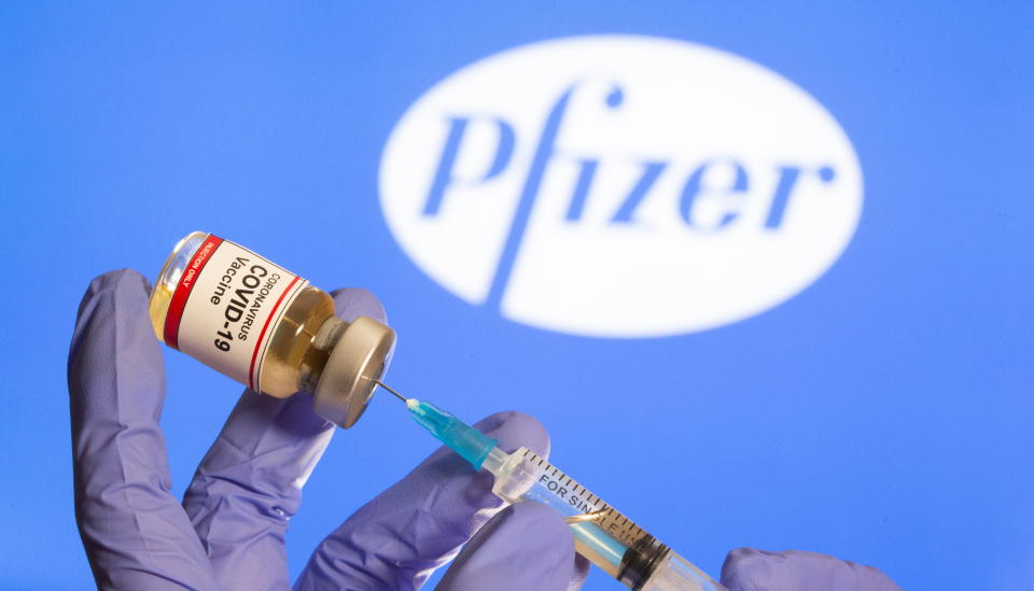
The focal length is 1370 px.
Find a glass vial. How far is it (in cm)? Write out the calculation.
Position in the image: (266, 326)
Edge pixels: (161, 272), (374, 384)
Size in pixels = sqrt((374 - 161)^2 + (384 - 272)^2) = 241 px
True size: about 4.0 cm
Distance from the camera = focal length * true size / size in pixels = 1370 * 4.0 / 241 = 22.7 cm
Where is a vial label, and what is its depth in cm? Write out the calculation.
Position in the image: (229, 308)
Edge pixels: (213, 368), (245, 248)
Size in pixels = sqrt((245 - 213)^2 + (368 - 248)^2) = 124 px
True size: about 2.0 cm
Distance from the camera = focal length * true size / size in pixels = 1370 * 2.0 / 124 = 22.1 cm
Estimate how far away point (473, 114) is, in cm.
32.2
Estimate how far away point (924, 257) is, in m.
0.326
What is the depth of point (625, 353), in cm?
32.1
